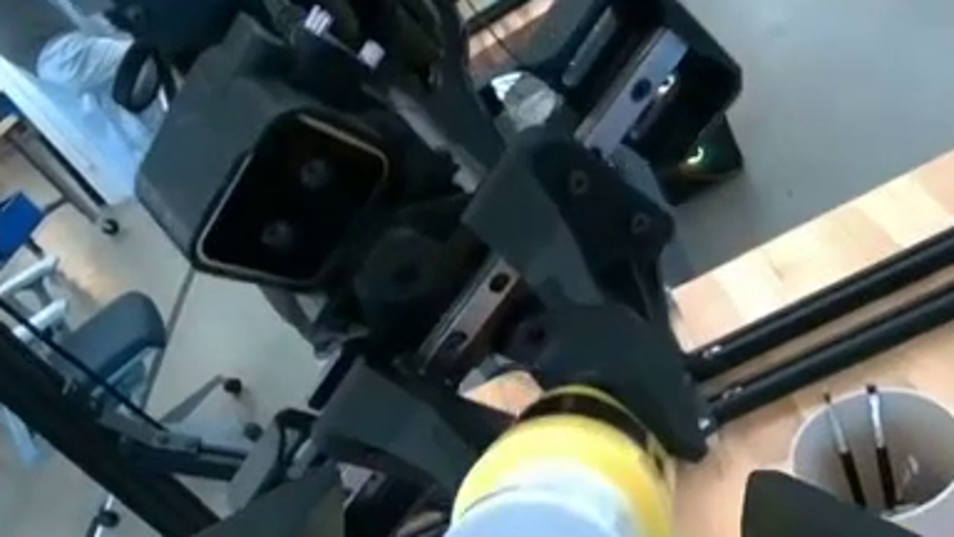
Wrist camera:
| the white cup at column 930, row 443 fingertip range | 38.7 centimetres |
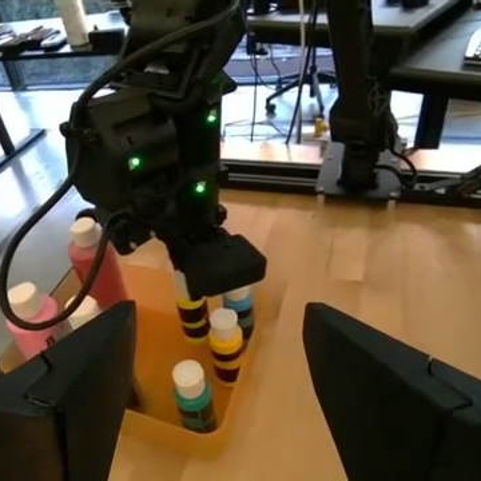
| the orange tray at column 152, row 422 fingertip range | 33.4 centimetres |
